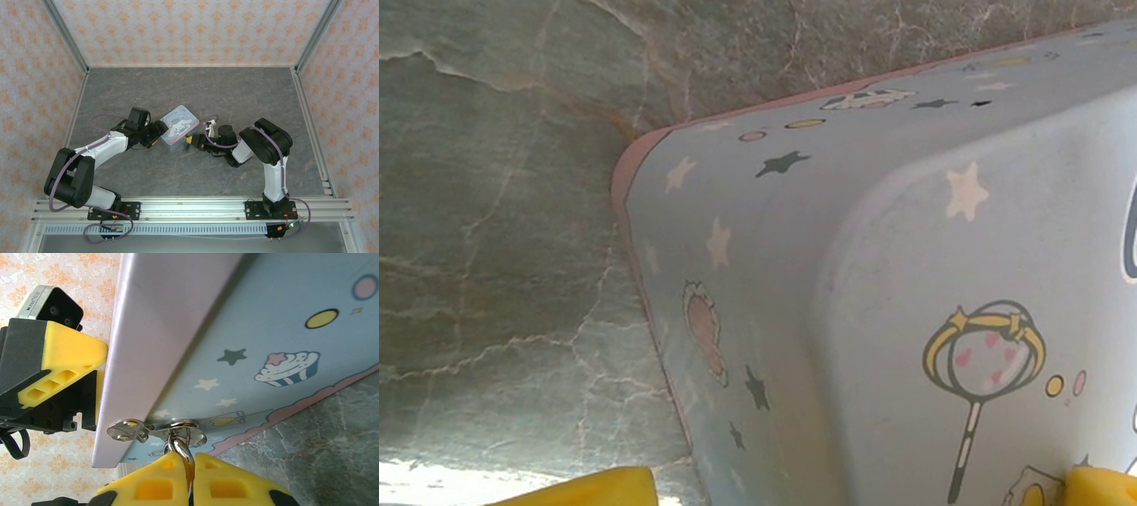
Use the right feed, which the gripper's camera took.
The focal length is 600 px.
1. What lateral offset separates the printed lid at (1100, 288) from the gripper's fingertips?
Right: 0.033 meters
